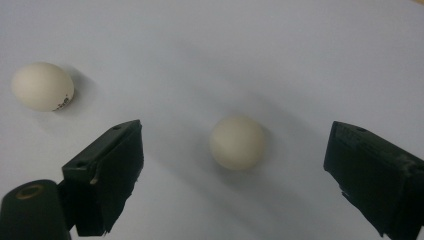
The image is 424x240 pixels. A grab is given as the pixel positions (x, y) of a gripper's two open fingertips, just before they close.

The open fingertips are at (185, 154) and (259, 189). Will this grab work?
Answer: No

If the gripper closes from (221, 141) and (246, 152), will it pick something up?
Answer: No

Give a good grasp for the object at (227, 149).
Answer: [[200, 129], [269, 165]]

